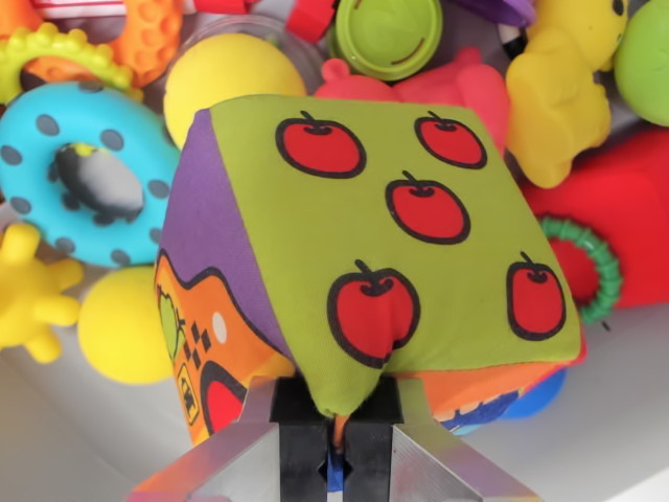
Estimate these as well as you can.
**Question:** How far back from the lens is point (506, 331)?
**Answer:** Approximately 11.4 cm.

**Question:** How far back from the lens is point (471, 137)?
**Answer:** Approximately 14.8 cm.

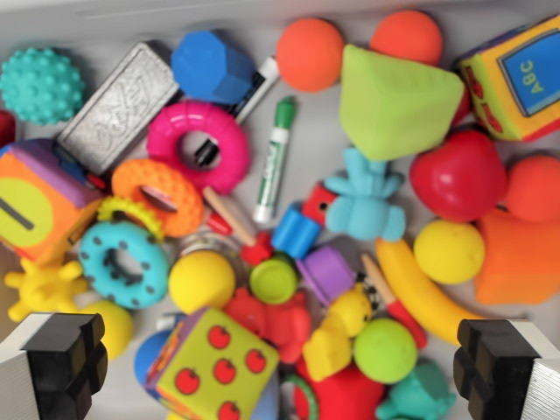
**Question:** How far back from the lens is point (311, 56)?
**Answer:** Approximately 36.9 cm.

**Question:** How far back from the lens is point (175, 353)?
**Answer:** Approximately 35.5 cm.

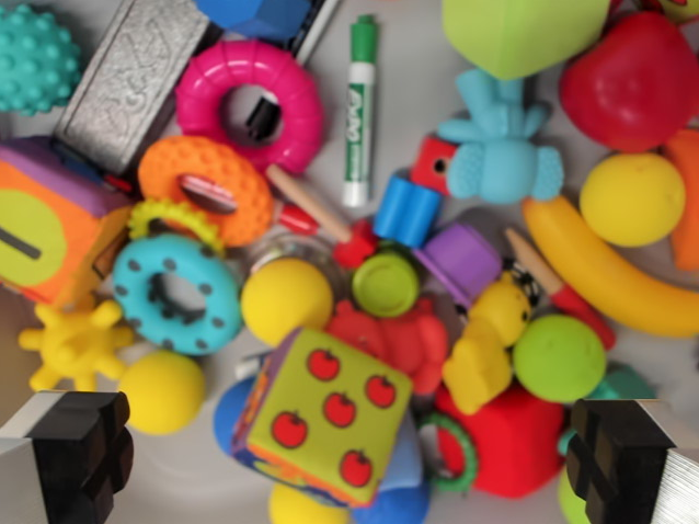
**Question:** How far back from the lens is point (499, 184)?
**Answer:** Approximately 35.0 cm.

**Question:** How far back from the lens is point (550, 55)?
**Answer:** Approximately 32.3 cm.

